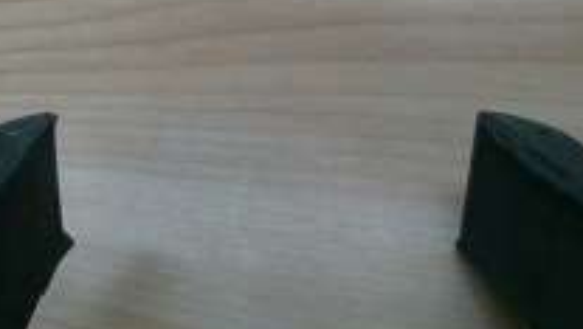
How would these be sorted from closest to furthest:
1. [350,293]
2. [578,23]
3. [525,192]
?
[525,192] → [350,293] → [578,23]

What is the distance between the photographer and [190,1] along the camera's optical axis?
0.466 feet

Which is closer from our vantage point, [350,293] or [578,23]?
[350,293]

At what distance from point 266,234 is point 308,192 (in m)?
0.011

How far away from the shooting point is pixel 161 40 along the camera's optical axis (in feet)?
0.451

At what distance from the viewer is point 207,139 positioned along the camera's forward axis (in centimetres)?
12.5

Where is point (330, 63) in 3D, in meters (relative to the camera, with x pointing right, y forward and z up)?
(0.008, 0.131, 0.022)

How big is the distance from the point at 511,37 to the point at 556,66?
0.010 meters

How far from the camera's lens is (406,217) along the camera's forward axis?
0.115 meters

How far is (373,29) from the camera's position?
0.134 m

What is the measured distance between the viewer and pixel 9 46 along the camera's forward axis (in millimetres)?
141

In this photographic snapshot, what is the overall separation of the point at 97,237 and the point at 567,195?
3.24 inches

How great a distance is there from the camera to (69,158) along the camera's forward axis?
126mm

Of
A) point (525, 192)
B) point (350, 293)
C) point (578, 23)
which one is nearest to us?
point (525, 192)

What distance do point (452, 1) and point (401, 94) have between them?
27mm

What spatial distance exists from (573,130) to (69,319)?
99mm

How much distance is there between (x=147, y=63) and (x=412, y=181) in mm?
63

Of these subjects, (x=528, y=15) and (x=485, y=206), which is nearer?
(x=485, y=206)

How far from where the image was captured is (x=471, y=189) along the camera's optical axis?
0.090 m

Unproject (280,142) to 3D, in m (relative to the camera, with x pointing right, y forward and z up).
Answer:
(-0.003, 0.124, 0.005)

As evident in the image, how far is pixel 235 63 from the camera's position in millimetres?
133

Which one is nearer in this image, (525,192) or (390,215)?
(525,192)

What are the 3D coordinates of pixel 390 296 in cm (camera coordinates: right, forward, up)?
(1.6, 10.9, -2.2)
